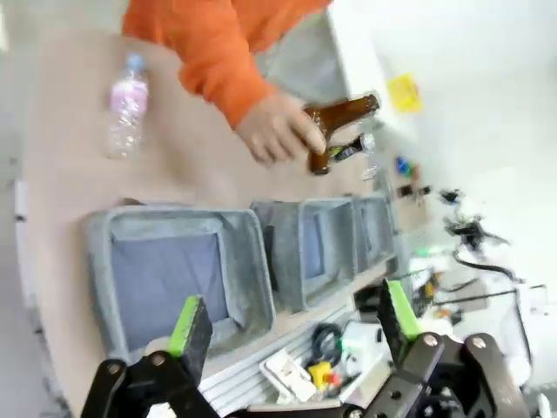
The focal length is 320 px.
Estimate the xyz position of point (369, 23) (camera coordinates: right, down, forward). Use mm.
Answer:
(663, -1408, 1972)

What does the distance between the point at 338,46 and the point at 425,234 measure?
1.992 metres

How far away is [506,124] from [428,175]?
1175 mm

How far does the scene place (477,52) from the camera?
7.546ft

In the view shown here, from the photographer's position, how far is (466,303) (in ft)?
8.096

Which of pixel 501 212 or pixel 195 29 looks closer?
pixel 195 29

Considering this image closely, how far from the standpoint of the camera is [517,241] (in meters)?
2.844

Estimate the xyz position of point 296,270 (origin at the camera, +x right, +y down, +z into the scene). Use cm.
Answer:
(3.1, 10.5, 57.9)

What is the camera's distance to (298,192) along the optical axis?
796mm

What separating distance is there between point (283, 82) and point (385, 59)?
0.994 m

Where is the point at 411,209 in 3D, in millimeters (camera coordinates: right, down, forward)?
(1052, -34, 2378)

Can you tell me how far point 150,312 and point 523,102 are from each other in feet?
13.085

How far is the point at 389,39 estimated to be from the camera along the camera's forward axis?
2.191 meters

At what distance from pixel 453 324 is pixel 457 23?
2.696 m

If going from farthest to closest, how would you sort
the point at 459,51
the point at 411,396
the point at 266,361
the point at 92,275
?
the point at 459,51 → the point at 266,361 → the point at 92,275 → the point at 411,396

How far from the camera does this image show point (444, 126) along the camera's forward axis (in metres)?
3.291

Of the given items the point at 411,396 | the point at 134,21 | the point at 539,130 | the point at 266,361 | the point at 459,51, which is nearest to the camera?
the point at 411,396

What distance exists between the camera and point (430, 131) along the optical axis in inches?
133.83

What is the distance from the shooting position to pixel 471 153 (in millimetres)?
3144

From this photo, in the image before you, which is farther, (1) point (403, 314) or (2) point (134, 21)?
(2) point (134, 21)

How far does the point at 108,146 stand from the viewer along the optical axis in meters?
0.413

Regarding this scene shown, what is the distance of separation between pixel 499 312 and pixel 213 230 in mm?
3354
